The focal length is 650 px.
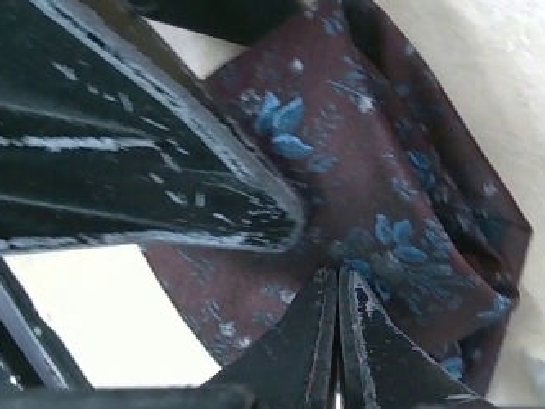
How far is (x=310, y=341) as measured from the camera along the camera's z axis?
0.327 ft

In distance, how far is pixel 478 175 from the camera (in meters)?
0.161

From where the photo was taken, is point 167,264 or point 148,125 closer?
point 148,125

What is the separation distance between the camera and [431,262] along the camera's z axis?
0.138 metres

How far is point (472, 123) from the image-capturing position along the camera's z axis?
172 millimetres

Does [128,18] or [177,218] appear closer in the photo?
[128,18]

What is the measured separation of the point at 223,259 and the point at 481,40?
0.090 m

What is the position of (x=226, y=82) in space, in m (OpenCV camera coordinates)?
(-0.011, -0.031, 0.168)

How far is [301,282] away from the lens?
0.154m

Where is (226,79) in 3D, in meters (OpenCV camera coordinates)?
(-0.011, -0.032, 0.168)

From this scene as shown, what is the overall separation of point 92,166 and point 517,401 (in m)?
0.129

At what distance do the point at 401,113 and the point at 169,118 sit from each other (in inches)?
2.54

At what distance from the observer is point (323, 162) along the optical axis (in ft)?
0.488

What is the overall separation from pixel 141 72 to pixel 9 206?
0.040 meters

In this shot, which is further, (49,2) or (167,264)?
(167,264)

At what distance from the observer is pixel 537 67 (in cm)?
16.1

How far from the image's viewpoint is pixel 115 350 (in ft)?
0.815

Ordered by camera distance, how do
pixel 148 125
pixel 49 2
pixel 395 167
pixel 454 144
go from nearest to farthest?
pixel 49 2
pixel 148 125
pixel 395 167
pixel 454 144

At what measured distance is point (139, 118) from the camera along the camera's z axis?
111mm

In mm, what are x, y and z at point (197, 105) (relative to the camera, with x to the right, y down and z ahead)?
(-12, -16, 109)

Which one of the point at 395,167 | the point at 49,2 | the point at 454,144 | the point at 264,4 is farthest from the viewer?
the point at 264,4
